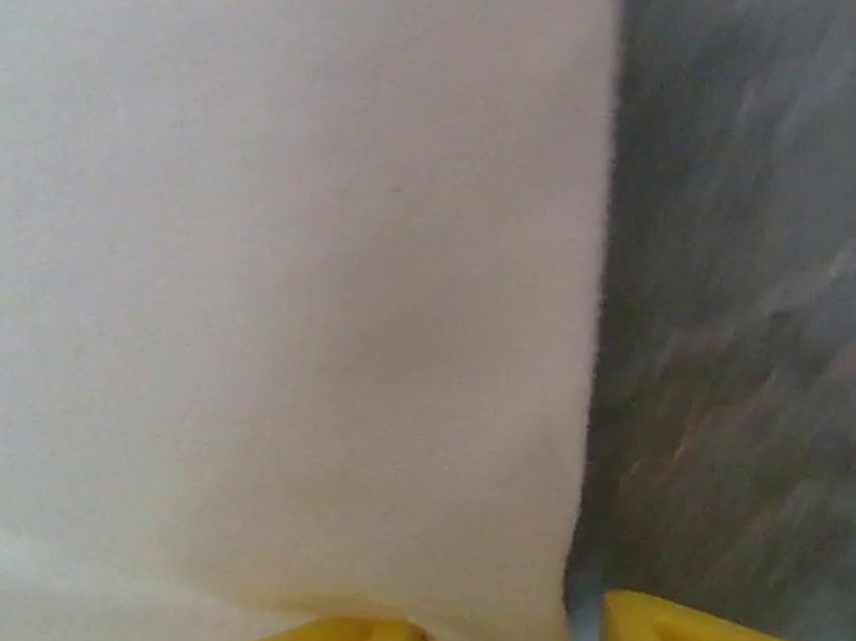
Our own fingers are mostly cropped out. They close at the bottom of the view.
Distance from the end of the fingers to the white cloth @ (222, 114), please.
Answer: About 2.6 inches straight-line.
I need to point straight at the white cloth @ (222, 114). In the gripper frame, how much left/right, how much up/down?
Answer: It's 1.3 inches to the left and 2.1 inches up.
